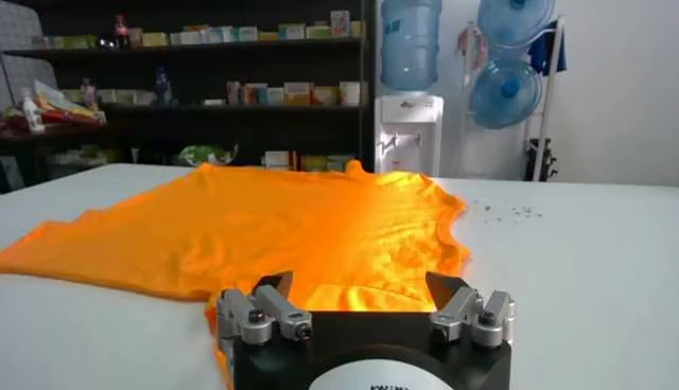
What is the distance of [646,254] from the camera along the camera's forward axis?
385 mm

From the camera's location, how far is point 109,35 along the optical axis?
2.006 m

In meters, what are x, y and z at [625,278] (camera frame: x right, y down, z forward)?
(0.282, 0.081, 0.344)

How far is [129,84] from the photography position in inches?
87.08

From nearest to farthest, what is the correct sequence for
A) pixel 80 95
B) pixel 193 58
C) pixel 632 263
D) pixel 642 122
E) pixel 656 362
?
pixel 656 362 < pixel 632 263 < pixel 642 122 < pixel 193 58 < pixel 80 95

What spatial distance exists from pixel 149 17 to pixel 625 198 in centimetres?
242.4

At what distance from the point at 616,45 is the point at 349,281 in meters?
1.962

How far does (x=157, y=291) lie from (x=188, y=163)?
1.853 m

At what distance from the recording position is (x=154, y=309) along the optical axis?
316mm

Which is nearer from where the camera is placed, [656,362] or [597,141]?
[656,362]

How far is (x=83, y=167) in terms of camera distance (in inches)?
90.30

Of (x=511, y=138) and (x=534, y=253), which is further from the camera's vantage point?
(x=511, y=138)

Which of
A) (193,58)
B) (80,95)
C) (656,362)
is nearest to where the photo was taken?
(656,362)

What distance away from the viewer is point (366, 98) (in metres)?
1.730

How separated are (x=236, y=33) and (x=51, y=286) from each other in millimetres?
1750

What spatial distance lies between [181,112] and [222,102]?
324 millimetres

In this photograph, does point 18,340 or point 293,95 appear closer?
point 18,340

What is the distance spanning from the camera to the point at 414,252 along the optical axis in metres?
0.399

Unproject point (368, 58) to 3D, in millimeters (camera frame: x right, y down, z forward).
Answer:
(131, -720, 1810)

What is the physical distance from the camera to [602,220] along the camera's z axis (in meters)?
0.473

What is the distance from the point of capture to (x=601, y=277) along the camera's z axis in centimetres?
34.7

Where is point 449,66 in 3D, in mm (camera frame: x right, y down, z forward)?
(499, -615, 1633)

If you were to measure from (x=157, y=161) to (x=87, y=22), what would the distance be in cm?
97.5
